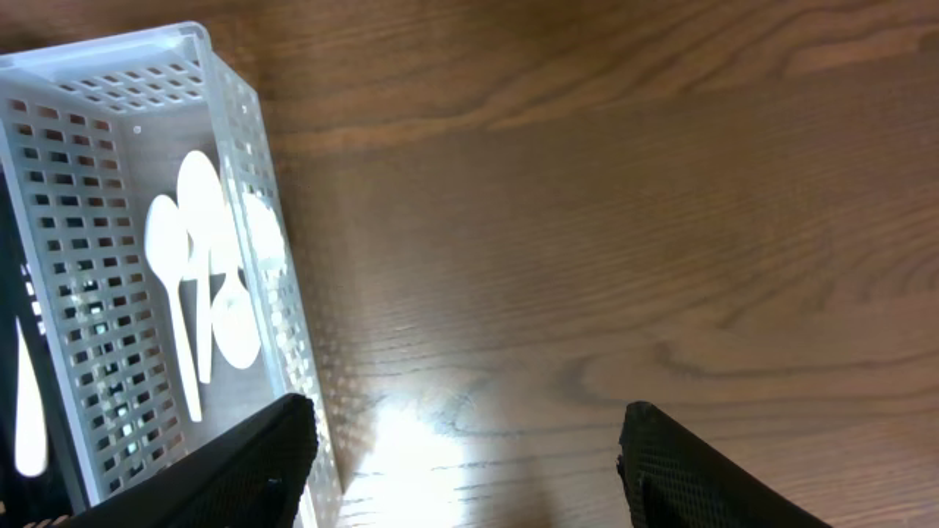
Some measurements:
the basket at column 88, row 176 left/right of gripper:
left
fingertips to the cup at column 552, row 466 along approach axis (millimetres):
no cup in this image
